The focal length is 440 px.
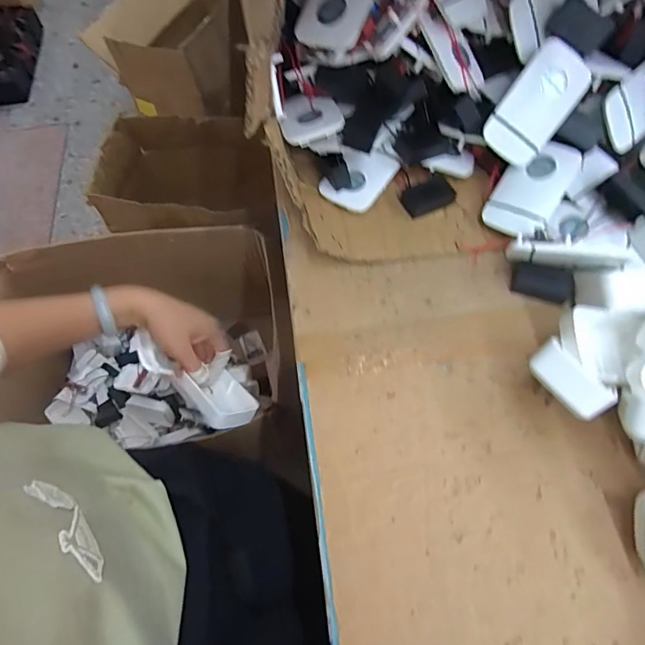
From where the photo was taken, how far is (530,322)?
40.0cm

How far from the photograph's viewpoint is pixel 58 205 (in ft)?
4.868

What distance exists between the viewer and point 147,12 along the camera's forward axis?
149.6 cm

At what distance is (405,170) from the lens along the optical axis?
1.499 ft

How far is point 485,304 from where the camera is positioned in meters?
0.414

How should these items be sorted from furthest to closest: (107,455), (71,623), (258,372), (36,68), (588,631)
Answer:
(36,68) → (258,372) → (107,455) → (588,631) → (71,623)

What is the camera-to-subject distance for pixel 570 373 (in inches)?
11.98

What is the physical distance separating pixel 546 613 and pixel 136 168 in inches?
52.27

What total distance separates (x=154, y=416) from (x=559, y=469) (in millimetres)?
775

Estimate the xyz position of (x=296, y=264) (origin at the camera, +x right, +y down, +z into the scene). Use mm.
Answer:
(-26, -59, 439)

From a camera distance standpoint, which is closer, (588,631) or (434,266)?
(588,631)

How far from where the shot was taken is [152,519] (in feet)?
1.229

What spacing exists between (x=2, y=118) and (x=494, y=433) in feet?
6.856

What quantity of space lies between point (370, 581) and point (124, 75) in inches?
59.53

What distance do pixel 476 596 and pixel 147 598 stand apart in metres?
0.245

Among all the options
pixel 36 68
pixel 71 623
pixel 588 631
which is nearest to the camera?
pixel 71 623

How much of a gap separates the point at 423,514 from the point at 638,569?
0.155 m

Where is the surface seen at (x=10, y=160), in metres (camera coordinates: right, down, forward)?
(-1.134, -0.587, 1.593)

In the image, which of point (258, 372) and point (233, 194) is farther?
point (233, 194)

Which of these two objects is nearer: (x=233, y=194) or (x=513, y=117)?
(x=513, y=117)

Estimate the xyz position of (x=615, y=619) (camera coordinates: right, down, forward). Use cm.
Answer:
(20.4, 20.6, 30.4)

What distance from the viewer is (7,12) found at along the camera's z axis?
1677mm

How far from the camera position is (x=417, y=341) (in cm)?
40.1
